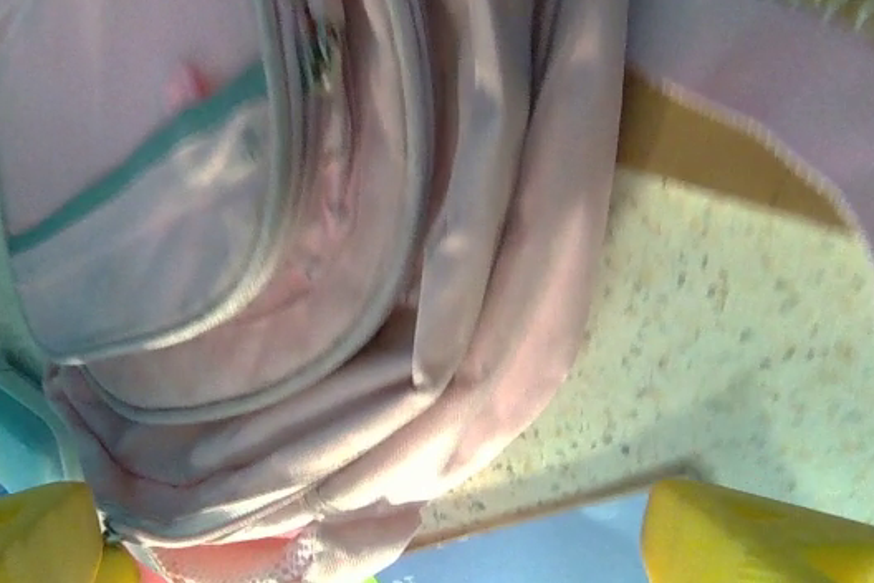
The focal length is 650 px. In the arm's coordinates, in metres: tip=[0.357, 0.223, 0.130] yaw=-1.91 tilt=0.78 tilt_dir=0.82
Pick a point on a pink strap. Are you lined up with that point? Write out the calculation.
Pink strap: pixel (755, 88)
Where the gripper would land if it went straight down: (652, 342)
Gap right in the picture ≈ 0.023 m
Gap up in the picture ≈ 0.065 m
Picture right, in the arm's axes = (cos(yaw), sin(yaw)) = (cos(-1.91), sin(-1.91)) = (-0.333, -0.943)
Picture up, in the arm's axes = (-sin(yaw), cos(yaw)) = (0.943, -0.333)
Move = gap right * picture right + gap up * picture up = 0.023 * (-0.333, -0.943) + 0.065 * (0.943, -0.333) = (0.054, -0.043) m
Target = tip + move = (0.357, 0.223) + (0.054, -0.043) = (0.411, 0.180) m
Distance to move = sqrt(0.054^2 + (-0.043)^2) = 0.069 m
Lined up (within 0.02 m)? 0.069 >= 0.02, so no
